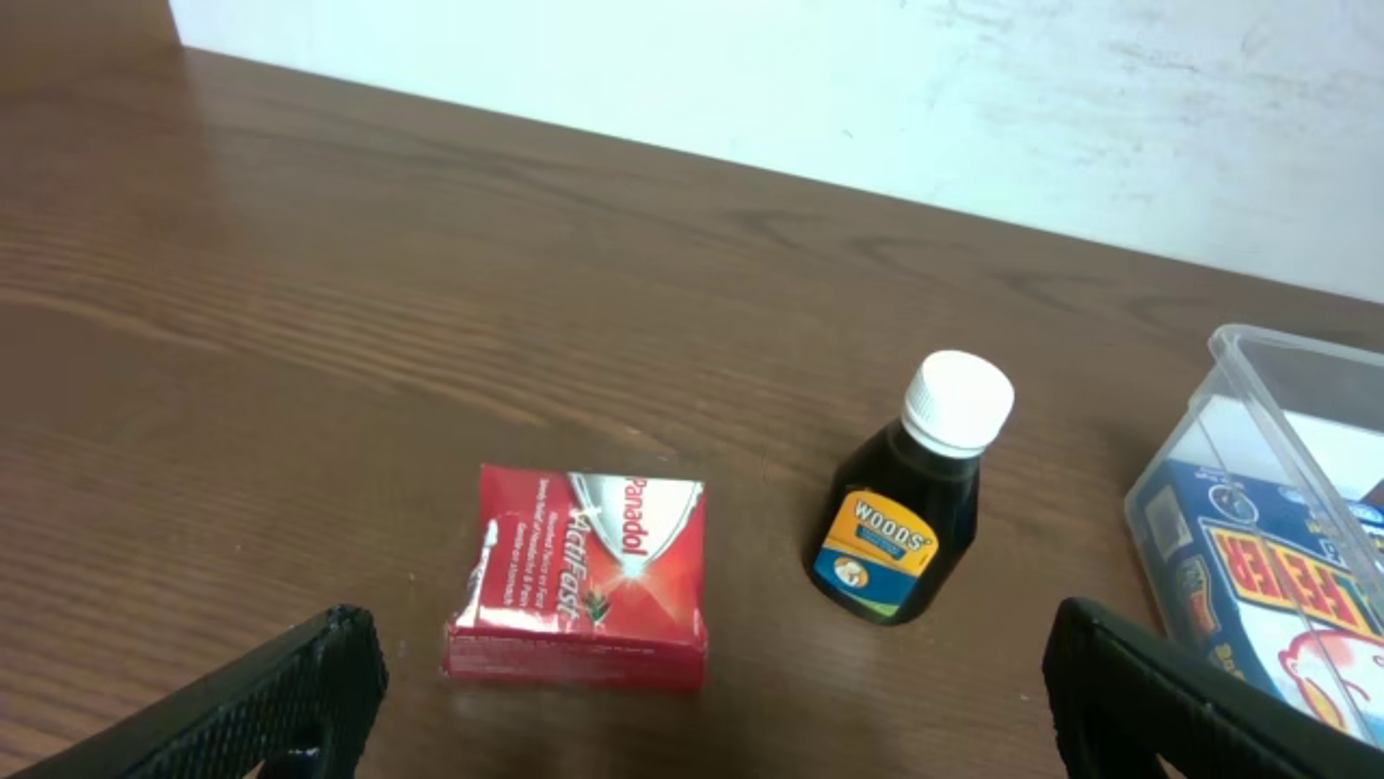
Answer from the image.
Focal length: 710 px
Can the hand, opened 3 centimeters, get around the red box? (Y/N)
N

